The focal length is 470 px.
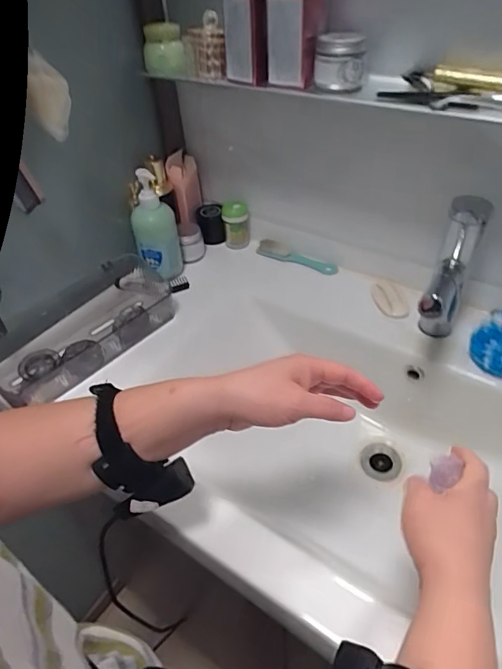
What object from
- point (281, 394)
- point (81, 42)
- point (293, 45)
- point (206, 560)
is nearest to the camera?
point (281, 394)

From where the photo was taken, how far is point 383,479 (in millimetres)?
705

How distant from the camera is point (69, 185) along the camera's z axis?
2.555ft

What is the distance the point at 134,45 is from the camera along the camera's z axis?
0.709 meters

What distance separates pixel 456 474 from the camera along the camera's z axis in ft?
1.279

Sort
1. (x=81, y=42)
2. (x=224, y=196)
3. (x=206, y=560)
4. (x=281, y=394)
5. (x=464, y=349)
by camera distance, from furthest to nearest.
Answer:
(x=224, y=196), (x=81, y=42), (x=464, y=349), (x=206, y=560), (x=281, y=394)

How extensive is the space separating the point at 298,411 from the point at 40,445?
0.207m

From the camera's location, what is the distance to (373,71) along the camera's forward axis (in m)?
0.561

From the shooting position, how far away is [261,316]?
2.528ft

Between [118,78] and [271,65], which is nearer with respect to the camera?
[271,65]

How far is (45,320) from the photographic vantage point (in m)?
0.746

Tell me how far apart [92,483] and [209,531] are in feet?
0.515

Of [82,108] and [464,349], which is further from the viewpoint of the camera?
[82,108]

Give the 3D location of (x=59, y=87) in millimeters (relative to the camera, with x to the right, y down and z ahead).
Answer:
(-239, -309, 581)

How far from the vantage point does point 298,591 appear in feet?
1.446

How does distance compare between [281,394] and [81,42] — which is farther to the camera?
[81,42]

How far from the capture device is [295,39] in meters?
0.537

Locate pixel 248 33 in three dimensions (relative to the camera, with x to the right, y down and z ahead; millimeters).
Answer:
(-3, -362, 560)

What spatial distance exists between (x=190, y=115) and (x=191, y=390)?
556 millimetres

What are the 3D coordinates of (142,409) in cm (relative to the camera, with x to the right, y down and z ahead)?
(-8.9, 6.1, 38.3)

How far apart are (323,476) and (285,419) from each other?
0.369m

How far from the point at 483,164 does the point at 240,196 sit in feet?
1.397

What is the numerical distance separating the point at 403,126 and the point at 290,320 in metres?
0.332
